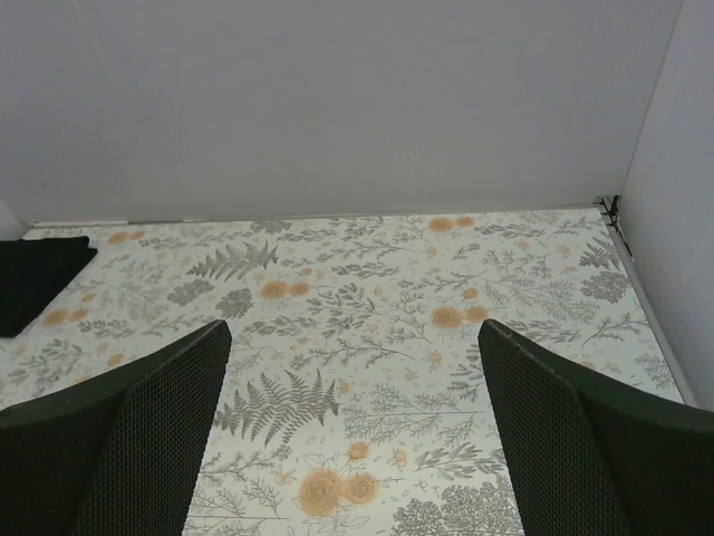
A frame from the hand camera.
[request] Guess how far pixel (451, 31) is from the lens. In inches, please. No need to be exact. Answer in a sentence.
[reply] In this image, the depth of pixel (451, 31) is roughly 23 in.
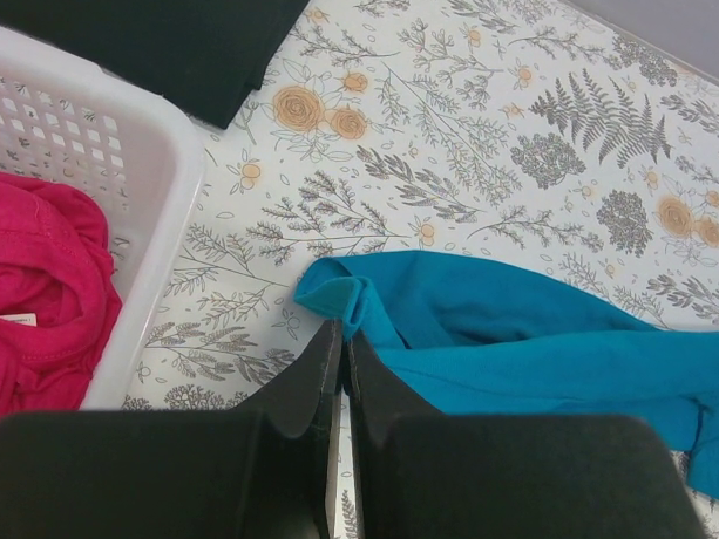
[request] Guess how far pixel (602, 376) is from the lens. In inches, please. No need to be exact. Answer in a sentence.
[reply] In this image, the depth of pixel (602, 376) is roughly 13 in.
